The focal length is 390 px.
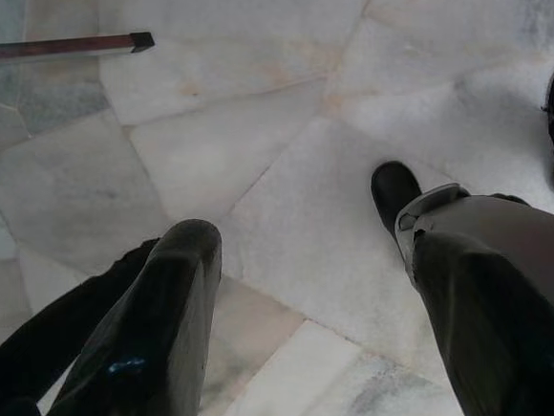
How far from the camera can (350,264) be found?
63.5 cm

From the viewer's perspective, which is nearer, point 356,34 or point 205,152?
point 356,34

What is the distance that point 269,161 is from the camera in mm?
626

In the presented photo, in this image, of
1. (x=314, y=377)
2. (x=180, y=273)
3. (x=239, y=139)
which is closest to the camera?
(x=180, y=273)

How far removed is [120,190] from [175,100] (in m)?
0.189

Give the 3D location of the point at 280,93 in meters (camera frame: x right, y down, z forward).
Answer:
(0.005, -0.180, 0.602)

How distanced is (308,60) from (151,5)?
0.265 m

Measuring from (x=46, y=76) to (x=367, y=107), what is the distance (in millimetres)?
541

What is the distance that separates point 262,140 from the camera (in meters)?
0.621

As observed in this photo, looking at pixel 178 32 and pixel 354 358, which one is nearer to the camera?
pixel 178 32

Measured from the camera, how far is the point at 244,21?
58.6cm

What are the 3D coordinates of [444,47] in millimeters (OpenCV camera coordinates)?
(244, -234, 552)

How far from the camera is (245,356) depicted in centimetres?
70.3

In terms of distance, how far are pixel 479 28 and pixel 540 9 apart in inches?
3.17

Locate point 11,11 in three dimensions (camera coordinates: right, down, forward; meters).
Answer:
(-0.441, -0.326, 0.639)

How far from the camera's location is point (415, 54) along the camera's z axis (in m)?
0.560

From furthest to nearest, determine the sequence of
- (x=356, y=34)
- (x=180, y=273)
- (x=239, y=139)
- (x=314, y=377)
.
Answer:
(x=314, y=377), (x=239, y=139), (x=356, y=34), (x=180, y=273)

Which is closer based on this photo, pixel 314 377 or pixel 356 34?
pixel 356 34

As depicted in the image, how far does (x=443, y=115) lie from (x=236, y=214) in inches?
14.21

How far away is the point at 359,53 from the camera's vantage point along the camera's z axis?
0.571 metres

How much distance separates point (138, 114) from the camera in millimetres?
647

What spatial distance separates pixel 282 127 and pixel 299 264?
0.226m

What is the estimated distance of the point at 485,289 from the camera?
0.069 metres
